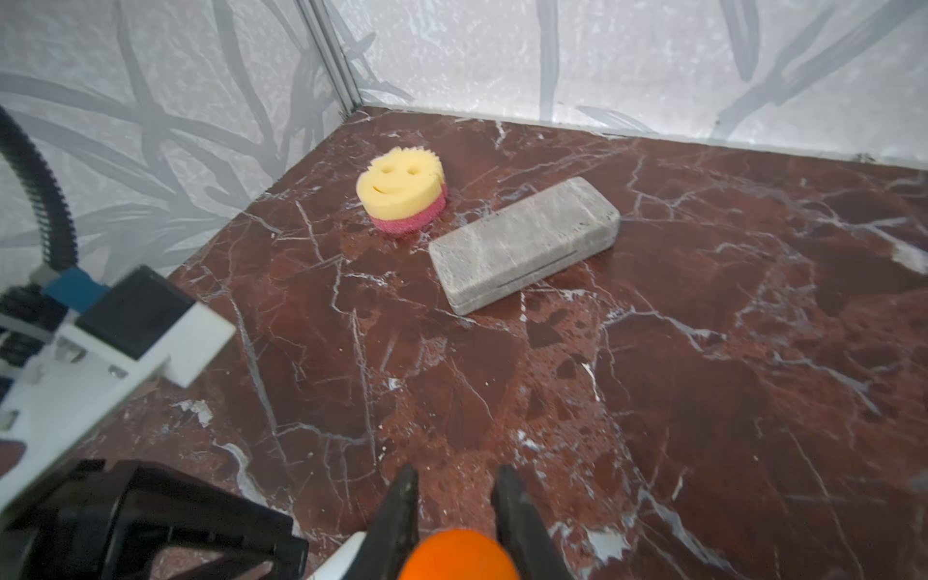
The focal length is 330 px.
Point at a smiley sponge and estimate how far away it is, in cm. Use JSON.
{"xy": [401, 186], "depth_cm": 35.8}
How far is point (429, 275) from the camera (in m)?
0.328
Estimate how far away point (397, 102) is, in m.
0.597
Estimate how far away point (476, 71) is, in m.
0.475
